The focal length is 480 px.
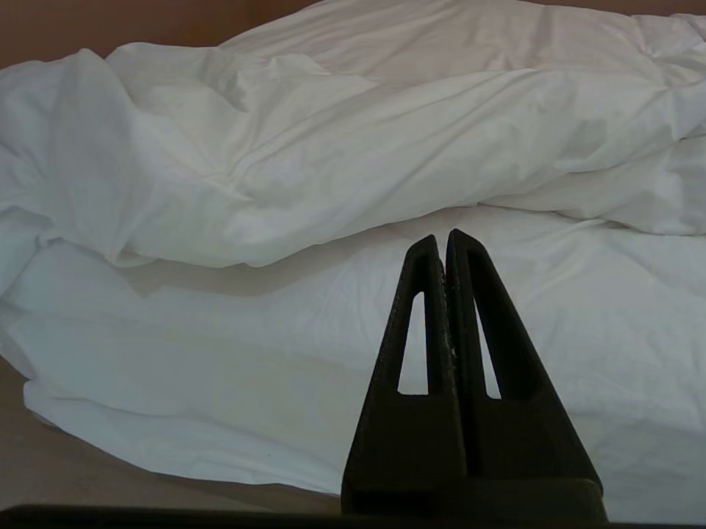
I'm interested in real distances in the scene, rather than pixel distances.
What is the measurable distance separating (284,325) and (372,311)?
0.094m

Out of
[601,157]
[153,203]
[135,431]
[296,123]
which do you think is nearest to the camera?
[153,203]

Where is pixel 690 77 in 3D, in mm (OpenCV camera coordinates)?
(741, -413, 989)

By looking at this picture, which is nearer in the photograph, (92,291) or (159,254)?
(159,254)

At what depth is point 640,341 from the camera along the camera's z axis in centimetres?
45.3

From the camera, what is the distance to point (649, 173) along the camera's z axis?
1.880ft

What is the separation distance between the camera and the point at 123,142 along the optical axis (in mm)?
436

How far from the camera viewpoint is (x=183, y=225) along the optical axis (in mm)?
423

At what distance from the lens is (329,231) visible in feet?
1.521

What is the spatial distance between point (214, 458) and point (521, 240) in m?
0.483

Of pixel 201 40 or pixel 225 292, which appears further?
pixel 201 40

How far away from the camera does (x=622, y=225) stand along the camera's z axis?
0.603 meters

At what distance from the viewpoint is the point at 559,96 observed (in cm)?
54.6

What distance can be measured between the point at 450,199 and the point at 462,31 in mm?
929

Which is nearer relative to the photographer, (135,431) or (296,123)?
(296,123)

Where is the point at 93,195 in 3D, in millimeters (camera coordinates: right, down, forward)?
(-239, -64, 470)

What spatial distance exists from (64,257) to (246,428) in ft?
0.968

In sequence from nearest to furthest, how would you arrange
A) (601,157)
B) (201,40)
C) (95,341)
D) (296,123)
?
(296,123), (601,157), (95,341), (201,40)

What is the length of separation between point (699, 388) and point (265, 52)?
3.190 feet

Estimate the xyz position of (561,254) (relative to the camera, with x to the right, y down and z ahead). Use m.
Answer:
(0.249, -0.012, 0.553)

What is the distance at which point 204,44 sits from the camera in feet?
7.380

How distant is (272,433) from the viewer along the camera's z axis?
596 mm

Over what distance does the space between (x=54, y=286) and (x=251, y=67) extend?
1.140 ft
